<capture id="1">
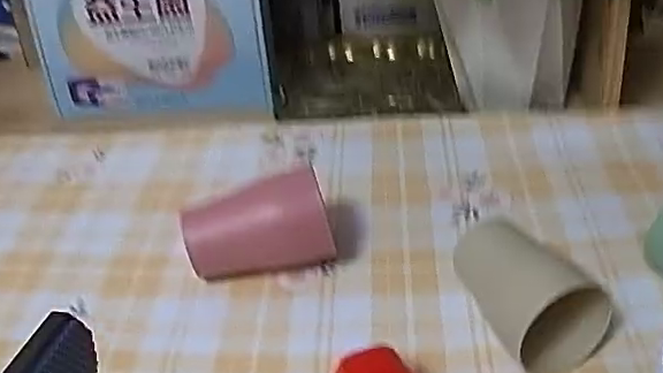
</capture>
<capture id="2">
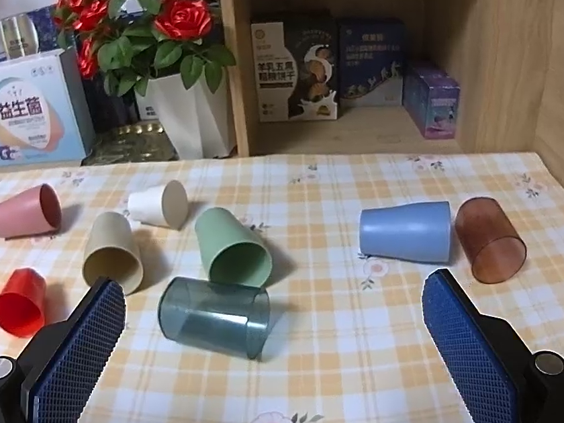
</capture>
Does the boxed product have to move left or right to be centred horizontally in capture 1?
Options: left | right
right
